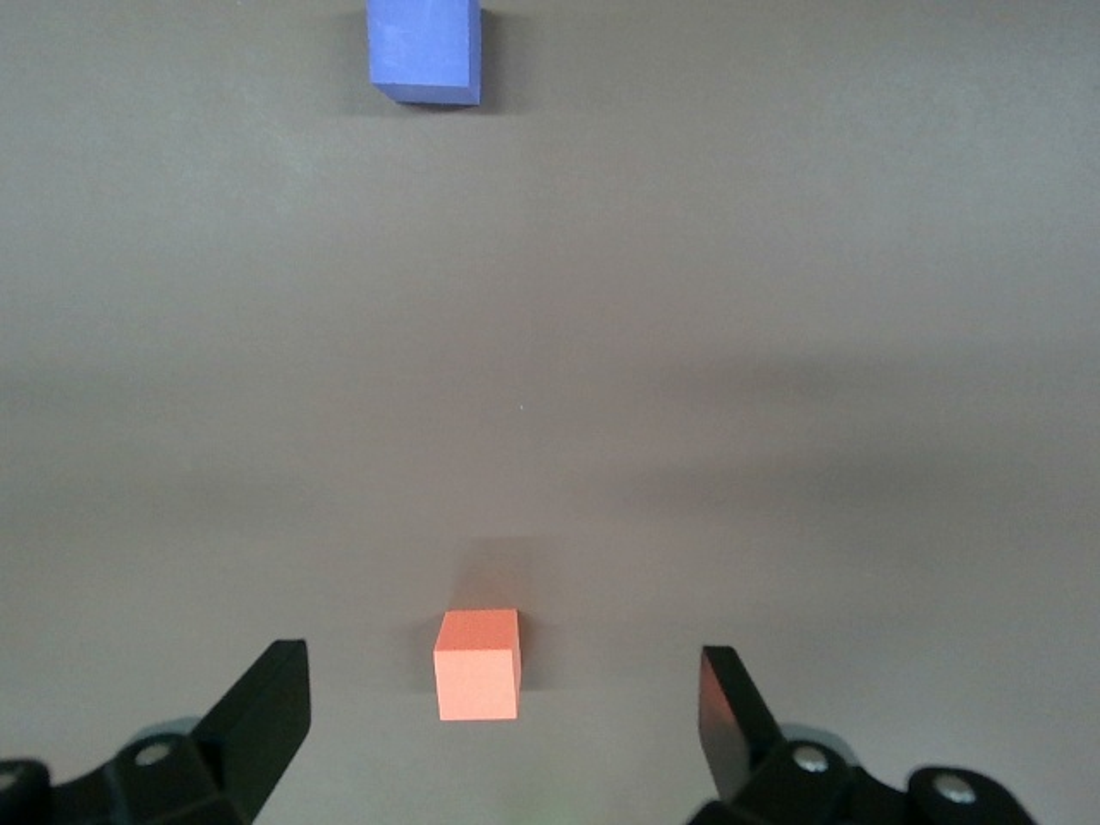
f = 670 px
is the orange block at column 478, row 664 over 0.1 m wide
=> no
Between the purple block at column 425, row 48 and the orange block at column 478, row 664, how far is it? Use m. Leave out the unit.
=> 0.427
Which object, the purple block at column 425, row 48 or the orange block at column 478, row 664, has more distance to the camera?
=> orange block
